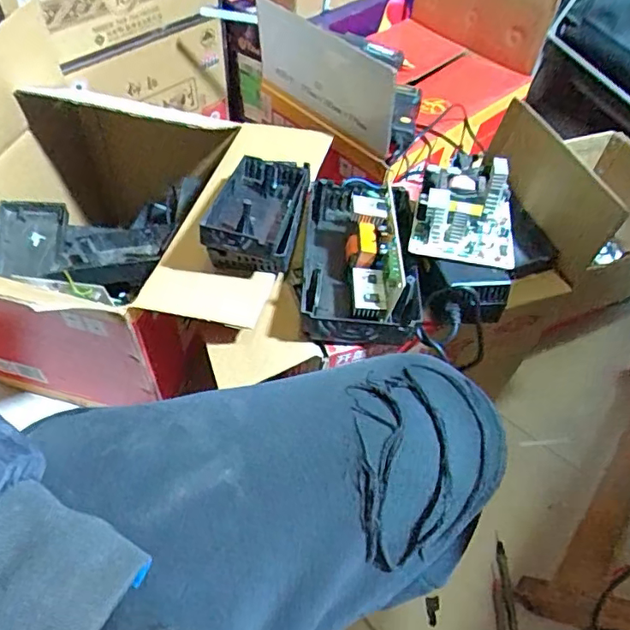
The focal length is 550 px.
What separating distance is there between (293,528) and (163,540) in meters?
0.07

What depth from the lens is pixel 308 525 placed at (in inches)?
11.52

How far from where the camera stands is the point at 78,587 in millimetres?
234

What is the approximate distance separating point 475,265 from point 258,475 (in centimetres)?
36.9

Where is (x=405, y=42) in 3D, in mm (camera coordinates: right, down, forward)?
(164, -495, 996)

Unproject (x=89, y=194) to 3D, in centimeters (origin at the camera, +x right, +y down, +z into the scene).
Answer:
(-37.3, -19.9, 90.5)

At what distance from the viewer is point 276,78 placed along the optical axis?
0.84 m

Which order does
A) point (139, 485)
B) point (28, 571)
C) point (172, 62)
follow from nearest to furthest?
point (28, 571), point (139, 485), point (172, 62)

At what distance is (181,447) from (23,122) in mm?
664

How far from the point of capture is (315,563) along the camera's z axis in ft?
0.95

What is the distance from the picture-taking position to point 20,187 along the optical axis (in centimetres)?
79.5

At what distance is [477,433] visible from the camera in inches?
12.58

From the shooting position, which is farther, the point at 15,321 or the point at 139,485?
the point at 15,321

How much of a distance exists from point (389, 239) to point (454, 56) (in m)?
0.53

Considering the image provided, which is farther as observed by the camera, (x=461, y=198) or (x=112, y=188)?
(x=112, y=188)

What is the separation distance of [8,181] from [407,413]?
2.334 ft

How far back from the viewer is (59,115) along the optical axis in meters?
0.80

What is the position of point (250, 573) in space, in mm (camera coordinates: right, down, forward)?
(-34, 134, 285)

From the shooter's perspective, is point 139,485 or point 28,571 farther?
point 139,485

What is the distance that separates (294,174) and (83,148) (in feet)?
1.32

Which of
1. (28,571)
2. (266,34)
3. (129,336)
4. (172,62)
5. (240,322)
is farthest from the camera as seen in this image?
(172,62)

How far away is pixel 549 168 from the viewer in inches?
24.61

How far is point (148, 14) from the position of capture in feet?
2.80
